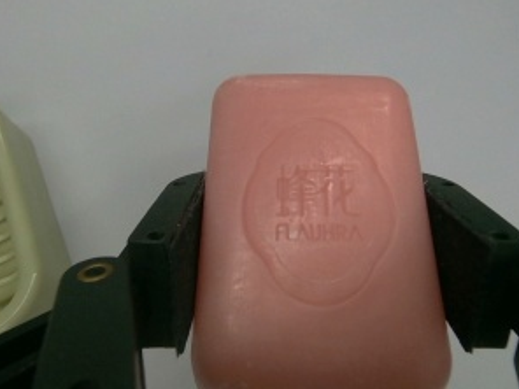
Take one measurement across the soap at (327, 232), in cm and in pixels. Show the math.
Actual span ≈ 4.7 cm
Edge pixels: (202, 232), (430, 232)
Span in pixels = 430 - 202 = 228 px
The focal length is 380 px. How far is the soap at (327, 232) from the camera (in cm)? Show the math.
Depth = focal length * actual span / span in pixels = 380 * 4.7 / 228 = 7.8 cm
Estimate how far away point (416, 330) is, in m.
0.069
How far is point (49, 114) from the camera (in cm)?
21.3
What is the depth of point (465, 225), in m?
0.071
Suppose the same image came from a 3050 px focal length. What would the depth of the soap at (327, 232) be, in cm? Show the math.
Depth = focal length * actual span / span in pixels = 3050 * 4.7 / 228 = 62.9 cm
